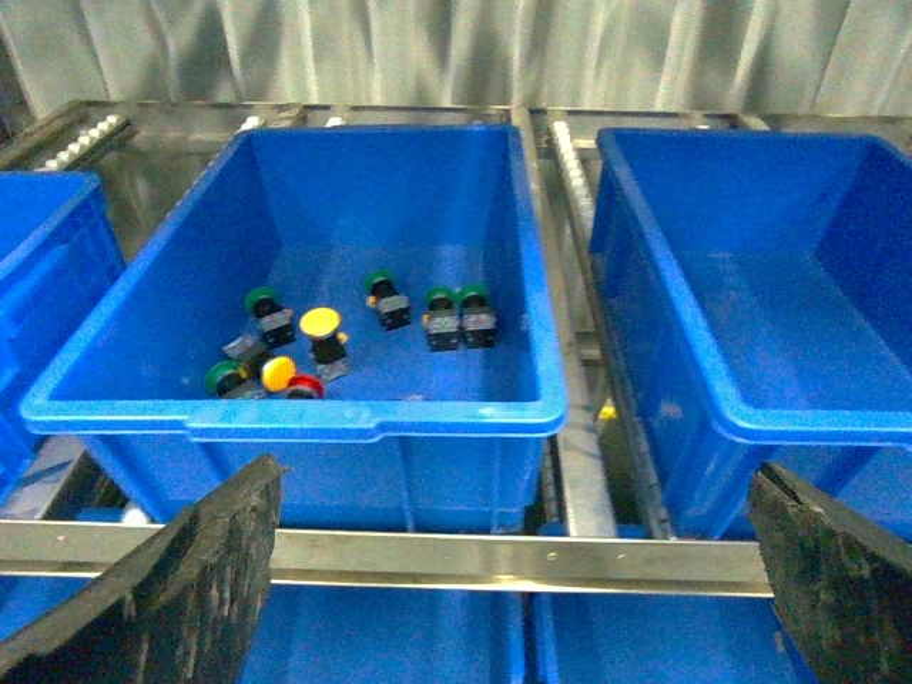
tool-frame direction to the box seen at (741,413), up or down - down
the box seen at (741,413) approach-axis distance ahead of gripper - 216 mm
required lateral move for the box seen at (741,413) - right
